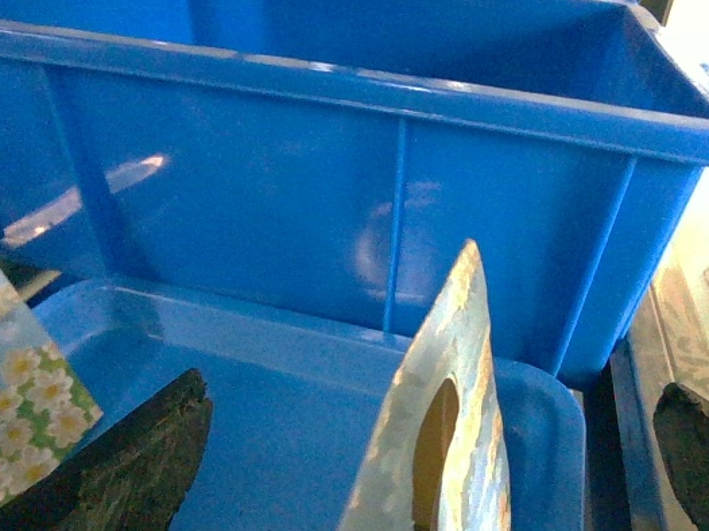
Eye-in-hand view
offset to the flower gift bag @ x=16, y=409, gripper frame ... 0.175 meters left, then 0.105 meters down, then 0.097 meters forward
the blue bin @ x=266, y=132 lateral side relative to the gripper ... left
gripper approach offset of the blue bin @ x=266, y=132 ... 0.171 meters
